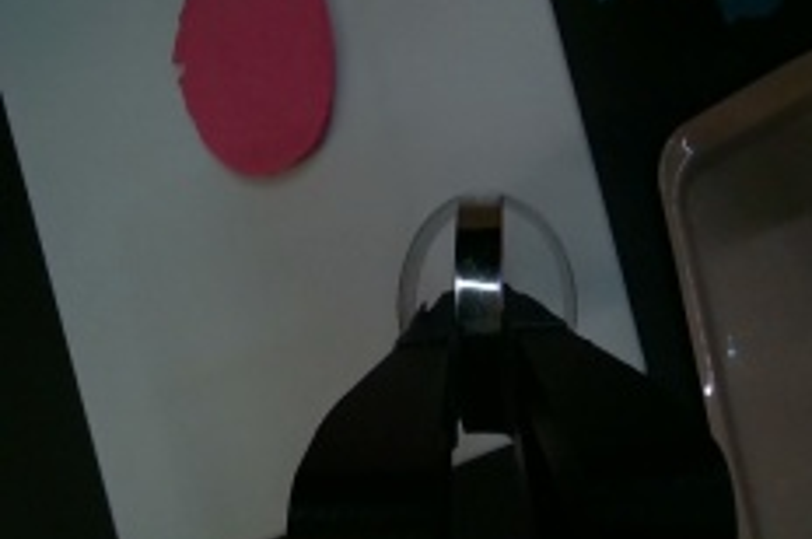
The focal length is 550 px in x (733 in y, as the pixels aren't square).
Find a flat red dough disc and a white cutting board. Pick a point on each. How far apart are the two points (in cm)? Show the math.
Flat red dough disc: pixel (257, 47), depth ~ 26.5 cm
White cutting board: pixel (421, 19), depth ~ 25.7 cm
Gap in the image plane ~ 8.1 cm
Depth gap = 26.5 - 25.7 = 0.8 cm
Straight-line distance = sqrt(gap in the image plane**2 + depth gap**2) = sqrt(8.1**2 + 0.8**2) = 8.1 cm
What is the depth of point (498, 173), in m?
0.25
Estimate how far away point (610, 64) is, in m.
0.25
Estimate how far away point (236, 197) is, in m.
0.27
